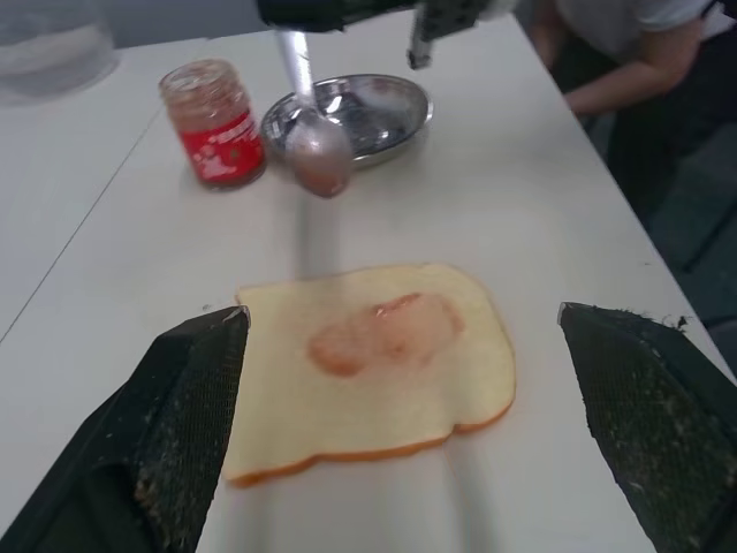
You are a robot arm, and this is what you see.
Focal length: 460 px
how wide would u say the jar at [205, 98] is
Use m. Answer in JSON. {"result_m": 0.054}
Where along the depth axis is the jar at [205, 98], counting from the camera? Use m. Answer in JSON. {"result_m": 0.308}
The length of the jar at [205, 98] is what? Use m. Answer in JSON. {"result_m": 0.092}
